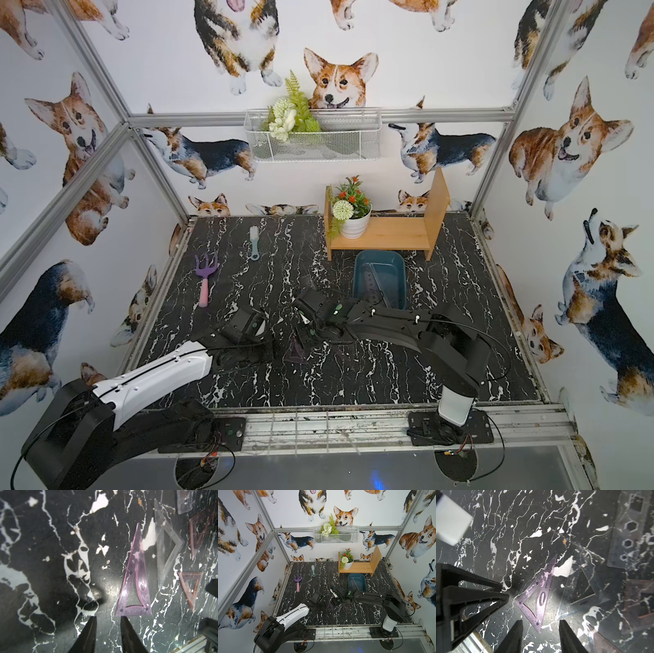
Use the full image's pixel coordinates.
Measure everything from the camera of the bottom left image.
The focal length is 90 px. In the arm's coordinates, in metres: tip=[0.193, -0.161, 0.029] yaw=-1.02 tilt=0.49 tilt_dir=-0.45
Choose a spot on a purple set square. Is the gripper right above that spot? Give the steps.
Purple set square: pixel (136, 580)
Spot straight below the gripper: (102, 609)
Error right in the image ≈ 0.049 m
Error up in the image ≈ 0.030 m
Image right, in the arm's axes = (cos(yaw), sin(yaw)) = (cos(-1.02), sin(-1.02)) = (0.523, -0.852)
Image up, in the arm's axes = (-sin(yaw), cos(yaw)) = (0.852, 0.523)
Move = error right × image right + error up × image up = 0.049 × (0.523, -0.852) + 0.030 × (0.852, 0.523) = (0.051, -0.026) m
Target = tip + move = (0.193, -0.161) + (0.051, -0.026) = (0.244, -0.187) m
Length of the move = √(0.051² + (-0.026)²) = 0.057 m
Lined up (within 0.02 m)? 0.057 ≥ 0.02, so no
